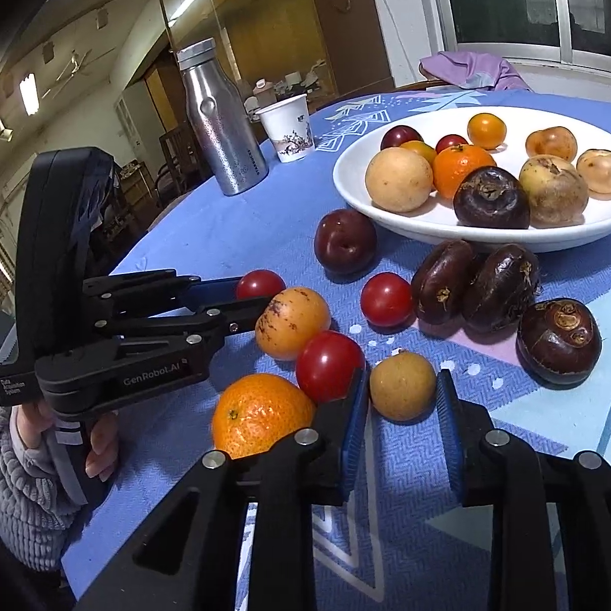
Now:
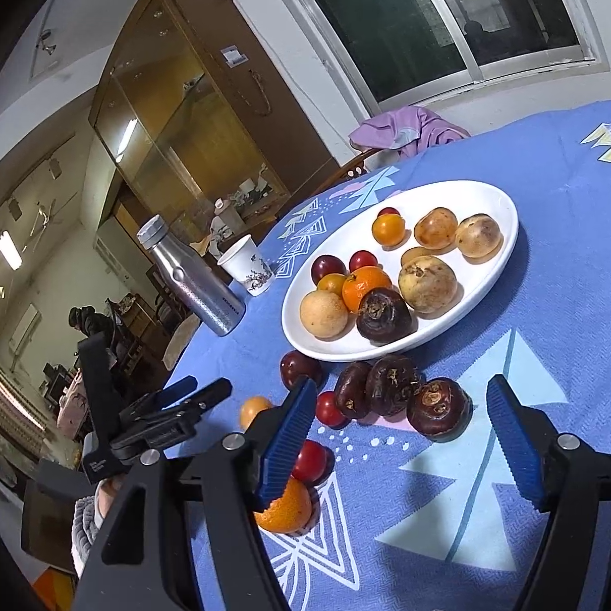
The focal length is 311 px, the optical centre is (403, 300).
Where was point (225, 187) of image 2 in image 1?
[269, 74]
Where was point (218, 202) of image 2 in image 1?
[260, 81]
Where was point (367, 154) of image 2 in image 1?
[433, 83]
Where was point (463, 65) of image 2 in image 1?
[557, 42]
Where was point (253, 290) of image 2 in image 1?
[284, 154]
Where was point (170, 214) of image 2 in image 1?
hidden
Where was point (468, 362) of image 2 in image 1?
[588, 295]
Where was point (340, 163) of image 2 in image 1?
[398, 85]
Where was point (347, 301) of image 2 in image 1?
[438, 174]
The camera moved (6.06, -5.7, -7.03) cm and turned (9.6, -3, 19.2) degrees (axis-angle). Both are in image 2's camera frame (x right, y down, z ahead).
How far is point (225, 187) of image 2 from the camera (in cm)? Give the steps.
In image 1: (269, 74)
Lens distortion: too large to triangulate
Depth by eye ≈ 152.5 cm
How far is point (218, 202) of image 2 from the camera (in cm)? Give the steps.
In image 1: (260, 81)
Lens distortion: too large to triangulate
Depth by eye ≈ 120.0 cm
